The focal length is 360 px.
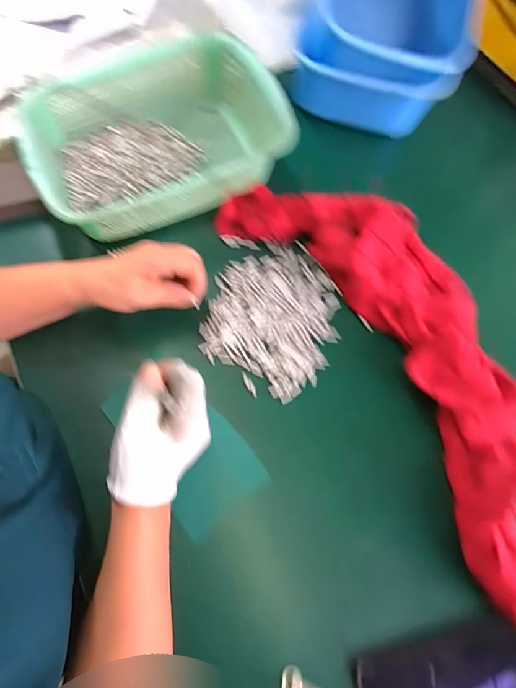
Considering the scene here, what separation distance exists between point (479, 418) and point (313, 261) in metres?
0.25

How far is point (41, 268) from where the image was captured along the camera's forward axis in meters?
0.34

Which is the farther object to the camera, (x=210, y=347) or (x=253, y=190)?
(x=253, y=190)

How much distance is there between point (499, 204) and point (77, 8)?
2.363ft

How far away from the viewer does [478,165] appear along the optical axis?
653 mm

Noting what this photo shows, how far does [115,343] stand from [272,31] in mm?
590

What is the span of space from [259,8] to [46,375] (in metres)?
0.69

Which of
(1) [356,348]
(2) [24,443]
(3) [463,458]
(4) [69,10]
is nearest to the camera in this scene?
(2) [24,443]

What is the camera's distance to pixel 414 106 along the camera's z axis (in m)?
0.54

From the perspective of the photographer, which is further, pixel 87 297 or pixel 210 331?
pixel 210 331

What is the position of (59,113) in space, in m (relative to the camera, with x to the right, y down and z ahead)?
(-0.262, -0.291, 0.458)

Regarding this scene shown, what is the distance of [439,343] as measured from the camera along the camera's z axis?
0.42 m

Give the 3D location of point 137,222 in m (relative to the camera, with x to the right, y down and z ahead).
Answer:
(-0.154, -0.143, 0.436)

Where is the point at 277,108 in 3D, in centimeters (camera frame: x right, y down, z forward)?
(1.3, -26.8, 46.3)

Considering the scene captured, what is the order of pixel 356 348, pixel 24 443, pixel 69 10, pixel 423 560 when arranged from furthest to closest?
pixel 69 10, pixel 356 348, pixel 423 560, pixel 24 443

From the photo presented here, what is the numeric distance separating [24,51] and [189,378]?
2.338 ft

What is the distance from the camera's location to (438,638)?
12.62 inches

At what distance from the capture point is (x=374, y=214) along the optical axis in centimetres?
44.9

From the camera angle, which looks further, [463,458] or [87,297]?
[463,458]

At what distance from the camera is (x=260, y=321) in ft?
1.41

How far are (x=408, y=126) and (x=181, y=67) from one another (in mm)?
318

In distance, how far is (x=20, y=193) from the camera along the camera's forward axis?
0.47 metres

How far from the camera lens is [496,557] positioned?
333mm
